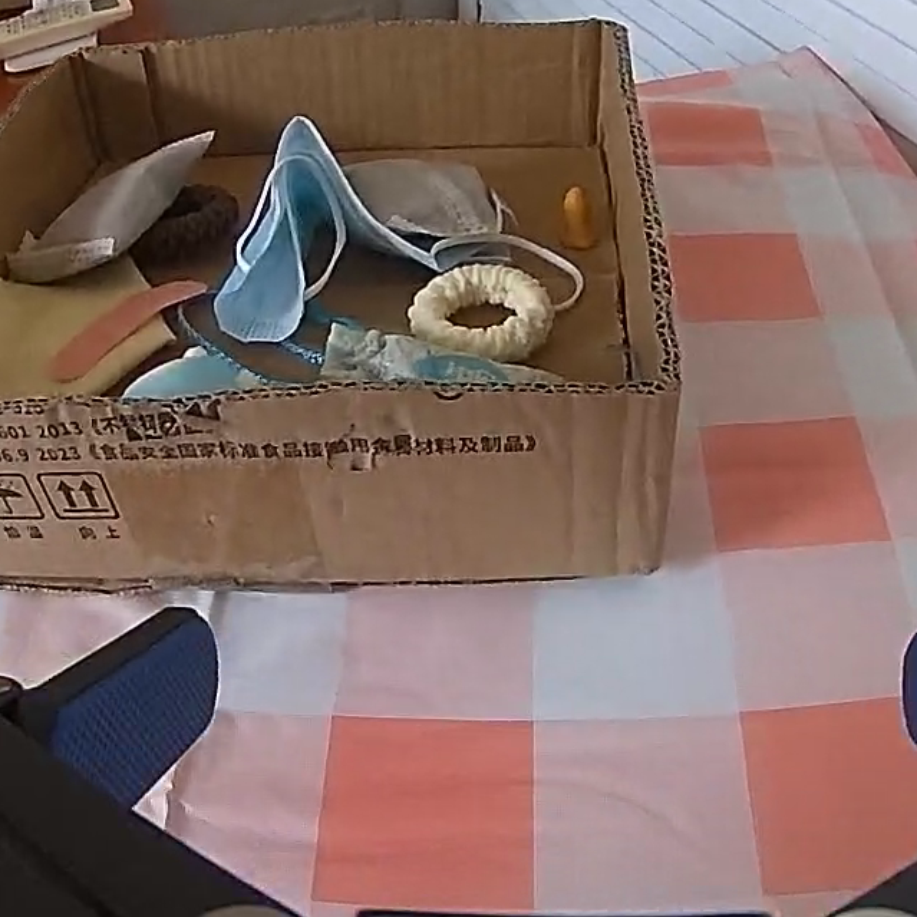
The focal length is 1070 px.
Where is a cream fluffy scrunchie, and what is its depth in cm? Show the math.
Location: (484, 283)
Opposite edges: (416, 295), (553, 322)
Size in the image = √((553 - 416)² + (322 - 295)²) = 140 px
Real size ≈ 4.7 cm
Depth = focal length · real size / size in the image = 1070 · 4.7 / 140 = 35.9 cm
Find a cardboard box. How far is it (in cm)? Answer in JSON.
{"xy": [316, 484], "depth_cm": 26.9}
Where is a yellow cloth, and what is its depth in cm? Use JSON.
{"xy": [6, 329], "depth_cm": 34.7}
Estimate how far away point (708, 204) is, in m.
0.454
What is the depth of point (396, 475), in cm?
26.9
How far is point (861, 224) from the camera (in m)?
0.448
